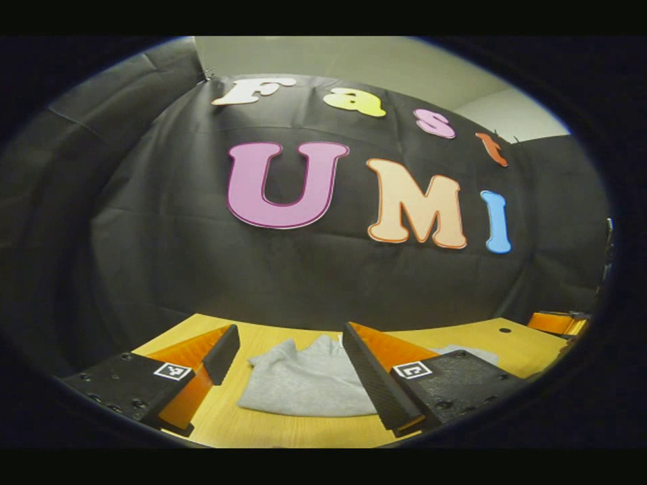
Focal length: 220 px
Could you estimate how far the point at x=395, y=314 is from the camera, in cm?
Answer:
56.4 cm
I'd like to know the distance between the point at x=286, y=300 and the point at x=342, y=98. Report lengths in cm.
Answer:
71.0 cm
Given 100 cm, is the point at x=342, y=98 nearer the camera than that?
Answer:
yep
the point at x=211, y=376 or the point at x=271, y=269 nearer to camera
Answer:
the point at x=211, y=376
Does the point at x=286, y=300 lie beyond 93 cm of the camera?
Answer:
nope
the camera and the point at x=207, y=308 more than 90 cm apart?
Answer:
nope
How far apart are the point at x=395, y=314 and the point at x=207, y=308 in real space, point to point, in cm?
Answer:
51.9 cm
